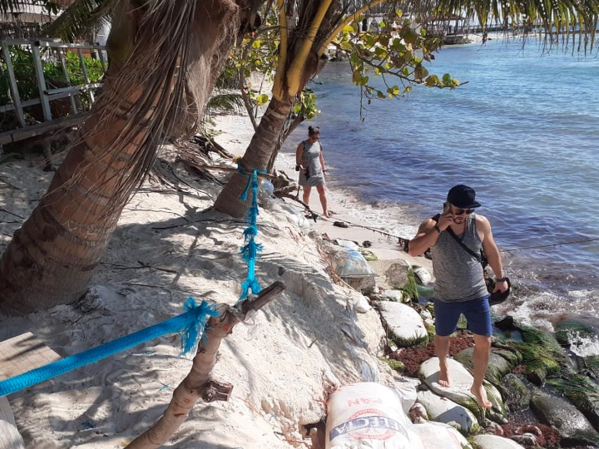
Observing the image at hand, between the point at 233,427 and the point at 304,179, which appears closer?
the point at 233,427

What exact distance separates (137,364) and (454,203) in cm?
241

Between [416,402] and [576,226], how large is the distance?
7433mm

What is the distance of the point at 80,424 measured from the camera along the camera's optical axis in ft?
8.34

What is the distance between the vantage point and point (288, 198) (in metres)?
9.05

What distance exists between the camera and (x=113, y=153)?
2613mm

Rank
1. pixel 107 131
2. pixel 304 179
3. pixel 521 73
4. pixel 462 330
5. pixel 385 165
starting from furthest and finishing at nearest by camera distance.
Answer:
1. pixel 521 73
2. pixel 385 165
3. pixel 304 179
4. pixel 462 330
5. pixel 107 131

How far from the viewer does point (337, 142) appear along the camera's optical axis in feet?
55.5

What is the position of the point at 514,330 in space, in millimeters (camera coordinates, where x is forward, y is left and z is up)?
(6411, -2520, -1245)

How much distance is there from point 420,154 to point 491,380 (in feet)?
36.0

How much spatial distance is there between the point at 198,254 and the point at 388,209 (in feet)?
22.9

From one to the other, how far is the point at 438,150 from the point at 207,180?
10.2 m

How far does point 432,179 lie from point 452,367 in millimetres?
8778

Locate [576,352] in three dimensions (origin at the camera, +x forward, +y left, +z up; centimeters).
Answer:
(616, -310, -143)

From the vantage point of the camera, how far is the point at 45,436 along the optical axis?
2.42 metres

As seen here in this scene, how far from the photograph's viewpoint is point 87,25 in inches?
259

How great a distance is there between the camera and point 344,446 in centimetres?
279

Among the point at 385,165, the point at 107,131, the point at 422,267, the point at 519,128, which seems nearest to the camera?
the point at 107,131

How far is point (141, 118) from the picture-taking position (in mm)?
2457

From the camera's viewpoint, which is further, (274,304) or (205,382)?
(274,304)

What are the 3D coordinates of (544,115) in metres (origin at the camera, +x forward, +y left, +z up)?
(19.65, -8.78, 3.93)

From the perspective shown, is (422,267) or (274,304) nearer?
(274,304)

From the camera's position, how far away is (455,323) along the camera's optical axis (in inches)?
172
